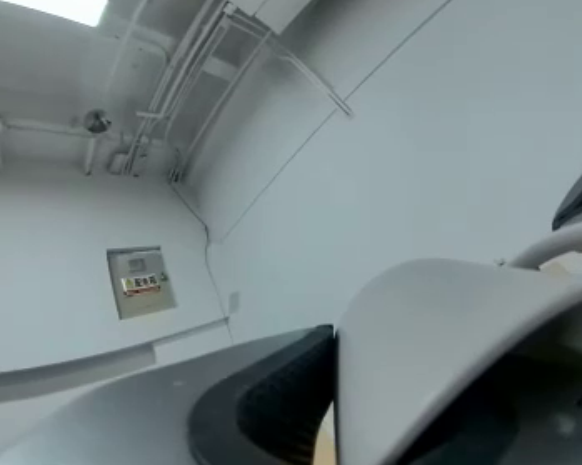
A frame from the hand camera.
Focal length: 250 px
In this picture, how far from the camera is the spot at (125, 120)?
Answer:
1896mm
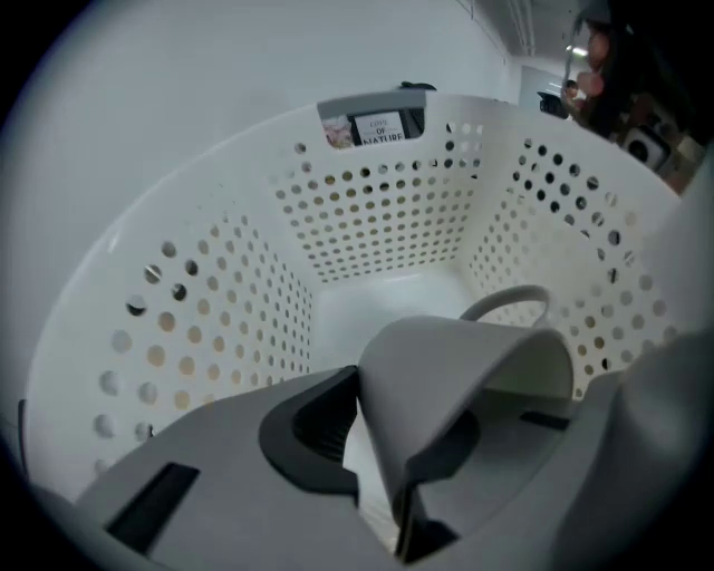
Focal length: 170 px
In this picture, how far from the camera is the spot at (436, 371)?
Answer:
80mm
